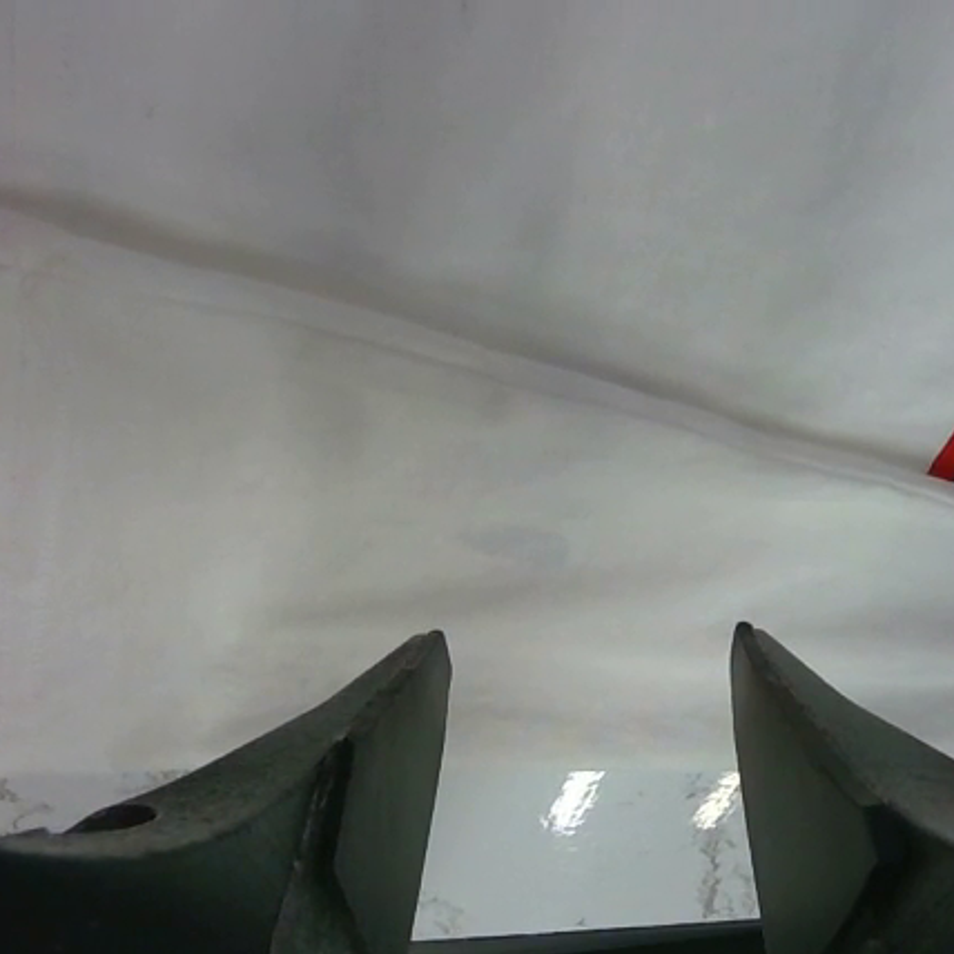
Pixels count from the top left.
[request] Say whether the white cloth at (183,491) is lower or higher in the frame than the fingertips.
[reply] higher
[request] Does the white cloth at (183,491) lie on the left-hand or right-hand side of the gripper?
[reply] left
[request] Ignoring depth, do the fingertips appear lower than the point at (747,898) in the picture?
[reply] no
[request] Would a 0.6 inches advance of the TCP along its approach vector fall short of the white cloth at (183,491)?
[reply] yes
